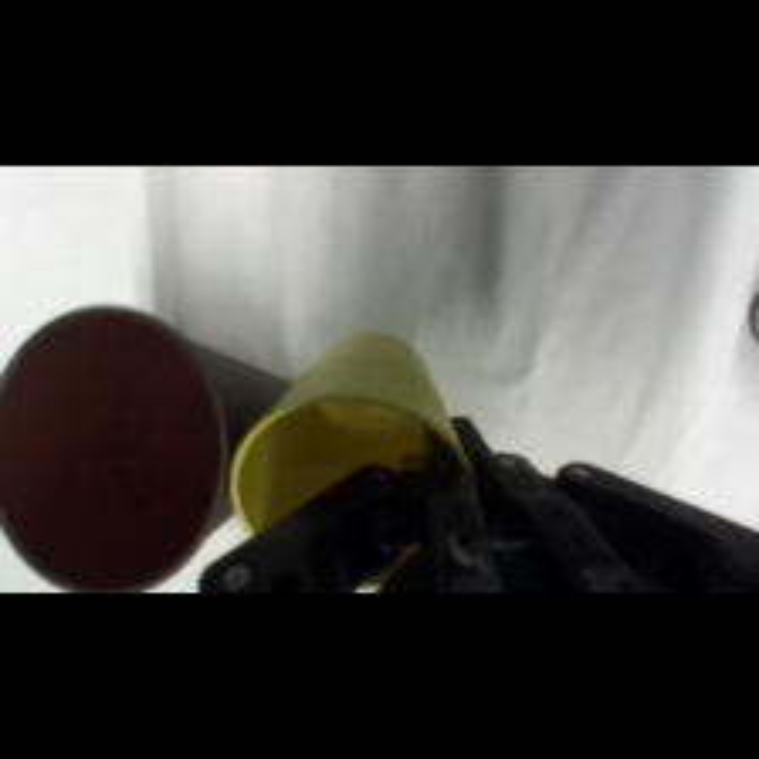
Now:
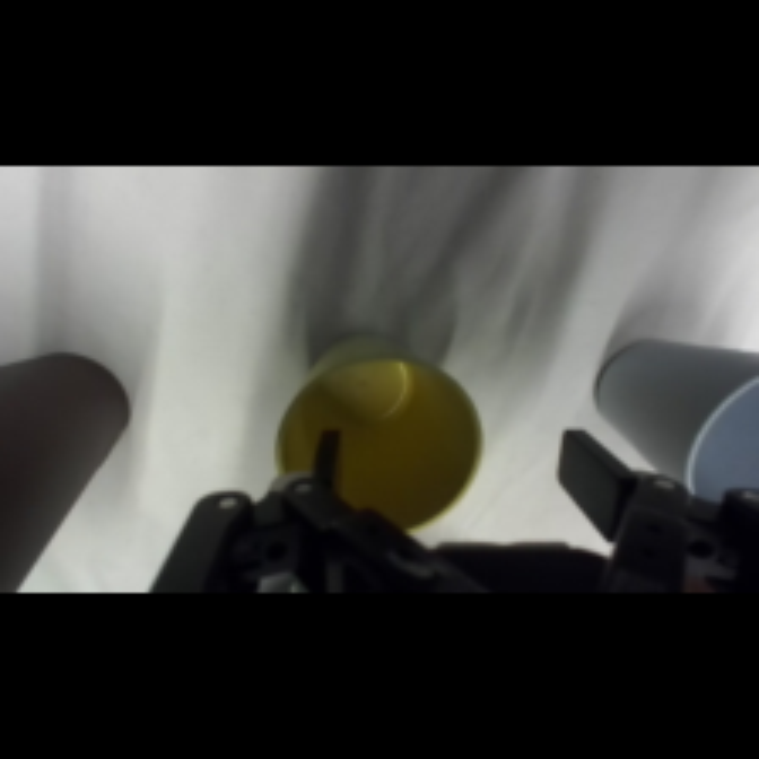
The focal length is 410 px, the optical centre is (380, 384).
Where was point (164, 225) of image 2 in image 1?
[340, 260]
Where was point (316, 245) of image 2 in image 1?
[461, 248]
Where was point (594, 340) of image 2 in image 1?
[735, 278]
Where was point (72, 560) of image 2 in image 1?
hidden
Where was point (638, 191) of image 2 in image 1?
out of view
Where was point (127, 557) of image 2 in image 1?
hidden
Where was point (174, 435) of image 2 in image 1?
hidden
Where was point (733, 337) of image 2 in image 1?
out of view
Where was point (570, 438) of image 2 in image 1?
on the gripper
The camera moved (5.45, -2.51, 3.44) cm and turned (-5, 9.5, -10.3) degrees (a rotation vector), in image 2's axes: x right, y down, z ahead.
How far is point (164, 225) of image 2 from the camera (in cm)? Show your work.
In image 1: (340, 260)
Lens distortion: small
With the camera's turn undone = (340, 260) rotated by (5, -9.5, 10.3) degrees = (295, 204)
Parallax in x = 295 − 164 = 131 px
Pixels from centre = 295 − 380 = -85 px
Depth = (focal length × move right − pixels from centre × move ahead) ÷ parallax = (410 × 5.45 − (-85) × 3.44) ÷ 131 = (2234.5 − (-292.4)) ÷ 131 = 2526.9 ÷ 131 = 19.3 cm
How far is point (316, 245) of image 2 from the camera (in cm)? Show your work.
In image 1: (461, 248)
Lens distortion: small
With the camera's turn undone = (461, 248) rotated by (5, -9.5, 10.3) degrees = (420, 222)
Parallax in x = 420 − 316 = 104 px
Pixels from centre = 420 − 380 = 40 px
Depth = (focal length × move right − pixels from centre × move ahead) ÷ parallax = (410 × 5.45 − 40 × 3.44) ÷ 104 = (2234.5 − 137.6) ÷ 104 = 2096.9 ÷ 104 = 20.2 cm
